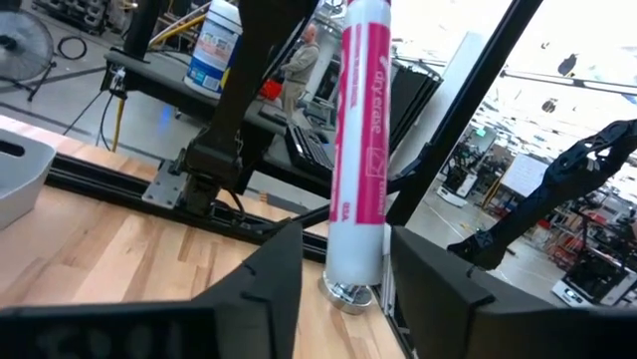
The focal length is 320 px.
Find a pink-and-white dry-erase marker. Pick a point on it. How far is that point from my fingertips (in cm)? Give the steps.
Where the fingertips would meet: pixel (351, 239), depth ≈ 11.0 cm
Pink-and-white dry-erase marker: pixel (359, 150), depth ≈ 11.0 cm
Forward = object depth - fingertip depth = 11.0 - 11.0 = 0.0 cm
Right of the fingertips ≈ 0.3 cm
Down from the fingertips ≈ -3.0 cm
Straight-line distance = √(forward² + right² + down²) = √(0.0² + 0.3² + (-3.0)²) = 3.0 cm
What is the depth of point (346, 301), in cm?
52.9
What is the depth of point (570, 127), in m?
4.032
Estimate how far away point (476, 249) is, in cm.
70.9
